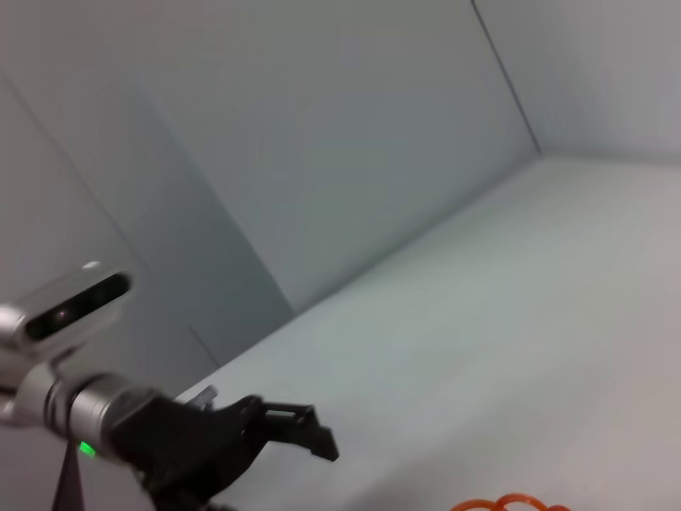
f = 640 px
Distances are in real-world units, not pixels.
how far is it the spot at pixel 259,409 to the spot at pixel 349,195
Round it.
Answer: 47 cm or so.
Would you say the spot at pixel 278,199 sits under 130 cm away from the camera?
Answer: Yes.
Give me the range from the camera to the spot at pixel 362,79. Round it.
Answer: Approximately 81 cm.
